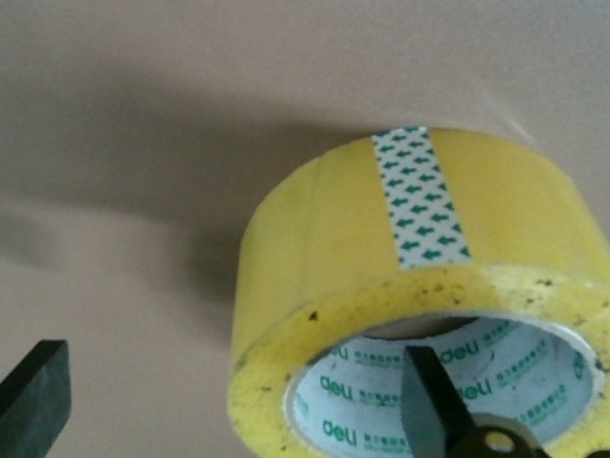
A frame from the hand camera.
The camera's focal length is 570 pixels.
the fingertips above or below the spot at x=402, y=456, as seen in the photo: Above.
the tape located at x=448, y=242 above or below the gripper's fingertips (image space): Above.
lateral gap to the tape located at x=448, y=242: Right: 4.8 cm.
